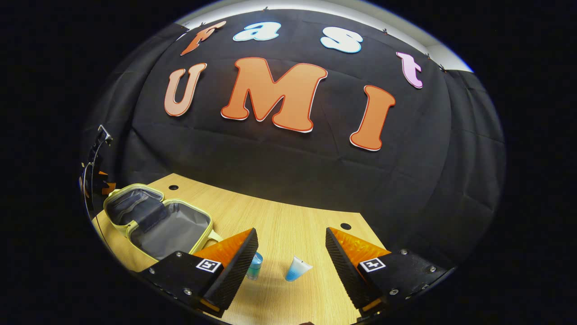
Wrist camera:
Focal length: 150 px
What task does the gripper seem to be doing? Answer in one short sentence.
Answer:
It seems to be reaching for the small blue items, perhaps to put them in the open case.
Estimate the camera's range to the small blue bottle at pixel column 254, row 266.
Answer:
It's about 19.6 cm away.
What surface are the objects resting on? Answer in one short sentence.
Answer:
They are on a light wooden table.
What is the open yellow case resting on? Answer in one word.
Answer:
Table
